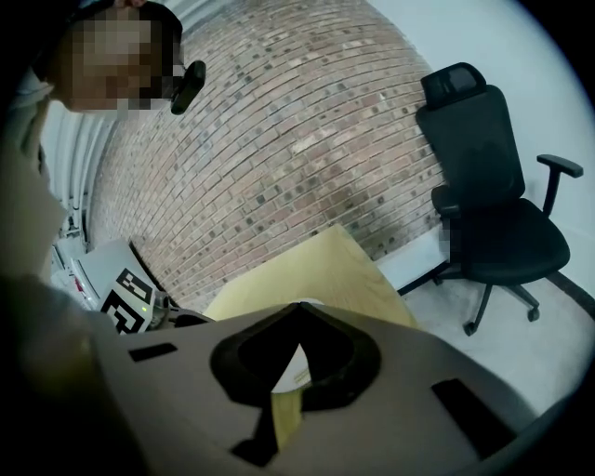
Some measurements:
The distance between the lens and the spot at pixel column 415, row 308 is 0.662 m.
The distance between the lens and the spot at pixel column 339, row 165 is 0.613 m.
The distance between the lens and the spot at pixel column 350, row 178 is 0.630 m.
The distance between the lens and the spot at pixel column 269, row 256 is 0.797 m.
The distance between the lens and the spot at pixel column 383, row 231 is 0.707 m.
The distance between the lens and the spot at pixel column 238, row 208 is 0.713 m.
